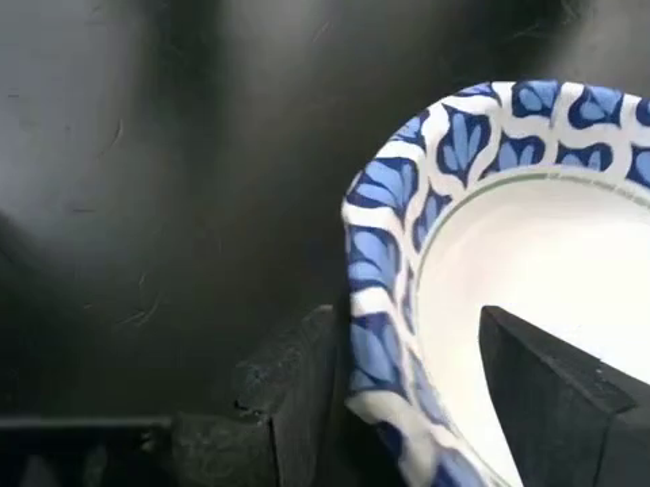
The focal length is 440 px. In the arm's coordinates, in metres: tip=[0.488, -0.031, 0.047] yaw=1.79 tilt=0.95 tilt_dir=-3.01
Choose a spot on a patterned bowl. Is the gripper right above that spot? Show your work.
Patterned bowl: at (562, 202)
Where the gripper would land: (409, 324)
Offset right in the picture ≈ 0.070 m
Offset up in the picture ≈ 0.066 m
Picture right, in the arm's axes = (cos(yaw), sin(yaw)) = (cos(1.79), sin(1.79)) = (-0.217, 0.976)
Picture up, in the arm's axes = (-sin(yaw), cos(yaw)) = (-0.976, -0.217)
Move = offset right * picture right + offset up * picture up = 0.070 * (-0.217, 0.976) + 0.066 * (-0.976, -0.217) = (-0.080, 0.054) m
Target = tip + move = (0.488, -0.031) + (-0.080, 0.054) = (0.408, 0.023) m
Length of the move = sqrt((-0.080)^2 + 0.054^2) = 0.097 m
Lined up (within 0.02 m)? 0.097 >= 0.02, so no
